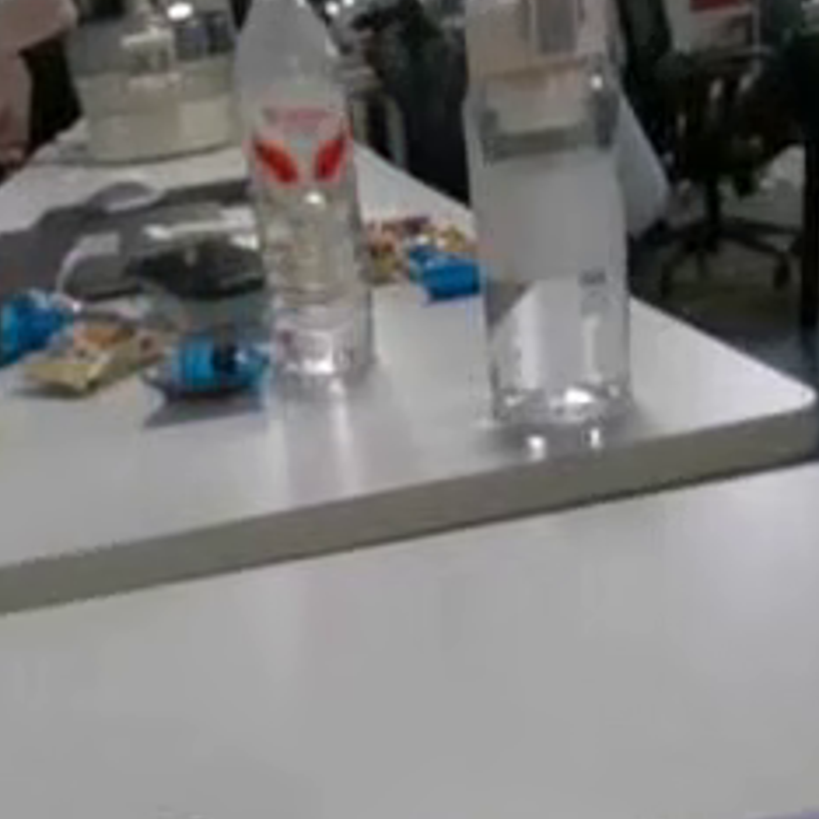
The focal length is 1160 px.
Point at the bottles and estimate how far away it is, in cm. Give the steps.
Location: (544, 176)
Edges: (475, 192), (618, 179)
Size in pixels = √((618 - 475)² + (192 - 179)²) = 144 px
Physical size ≈ 6.3 cm
Depth = focal length × physical size / size in pixels = 1160 × 6.3 / 144 = 50.8 cm
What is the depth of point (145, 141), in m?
1.894
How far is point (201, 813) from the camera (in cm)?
31.9
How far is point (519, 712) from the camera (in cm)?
34.1
